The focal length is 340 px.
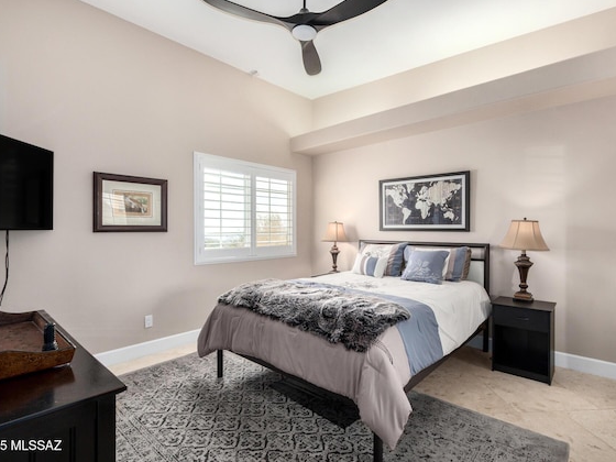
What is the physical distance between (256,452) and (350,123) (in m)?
3.68

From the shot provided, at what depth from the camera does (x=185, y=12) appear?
333 centimetres

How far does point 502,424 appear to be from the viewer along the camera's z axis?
89.1 inches

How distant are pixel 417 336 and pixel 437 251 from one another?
1581 millimetres

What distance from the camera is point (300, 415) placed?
241 centimetres

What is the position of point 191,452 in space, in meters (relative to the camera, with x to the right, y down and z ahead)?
(-0.68, 1.30, 2.03)

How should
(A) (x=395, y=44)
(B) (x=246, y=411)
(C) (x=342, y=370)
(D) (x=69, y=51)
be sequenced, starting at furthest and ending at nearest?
(A) (x=395, y=44) → (D) (x=69, y=51) → (B) (x=246, y=411) → (C) (x=342, y=370)

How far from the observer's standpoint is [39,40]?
9.77 ft

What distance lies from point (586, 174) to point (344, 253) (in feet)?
9.63

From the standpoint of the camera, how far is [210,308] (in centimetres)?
422

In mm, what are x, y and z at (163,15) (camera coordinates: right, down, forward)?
(-1405, -2095, 3398)

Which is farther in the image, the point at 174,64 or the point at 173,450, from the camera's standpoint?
the point at 174,64

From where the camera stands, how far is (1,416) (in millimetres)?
991

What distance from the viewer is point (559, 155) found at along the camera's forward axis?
3.21m

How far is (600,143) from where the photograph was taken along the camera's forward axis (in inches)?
118

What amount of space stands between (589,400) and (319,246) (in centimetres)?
361

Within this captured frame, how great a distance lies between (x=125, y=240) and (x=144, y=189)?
547mm

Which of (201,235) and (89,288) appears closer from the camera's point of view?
(89,288)

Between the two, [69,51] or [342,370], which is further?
[69,51]

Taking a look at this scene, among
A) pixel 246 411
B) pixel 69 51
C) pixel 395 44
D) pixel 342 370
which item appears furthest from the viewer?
pixel 395 44

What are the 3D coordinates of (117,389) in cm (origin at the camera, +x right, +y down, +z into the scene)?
(-62, 52, 114)

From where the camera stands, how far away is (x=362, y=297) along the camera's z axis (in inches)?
96.7

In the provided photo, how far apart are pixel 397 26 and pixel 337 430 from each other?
12.0 feet
